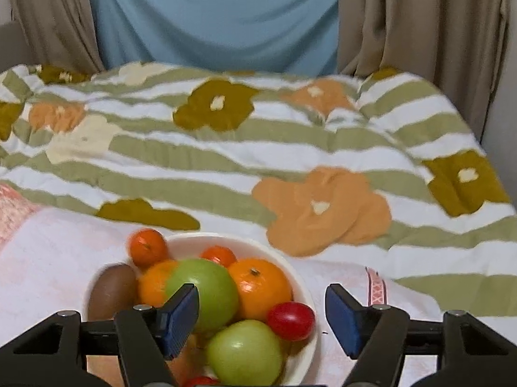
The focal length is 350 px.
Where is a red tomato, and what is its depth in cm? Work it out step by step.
Location: (291, 321)
Edges: (278, 304), (308, 337)
Apparent size = √((308 − 278)² + (337 − 304)²) = 45 px
Physical size ≈ 3.3 cm
Distance from the camera = focal length × physical size / apparent size = 350 × 3.3 / 45 = 25.7 cm
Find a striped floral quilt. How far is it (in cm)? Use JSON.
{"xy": [254, 146], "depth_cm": 81.8}
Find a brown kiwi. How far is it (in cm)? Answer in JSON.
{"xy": [112, 290], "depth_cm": 25.5}
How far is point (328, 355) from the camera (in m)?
0.27
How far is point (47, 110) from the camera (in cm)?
101.7
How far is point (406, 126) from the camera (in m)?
0.90
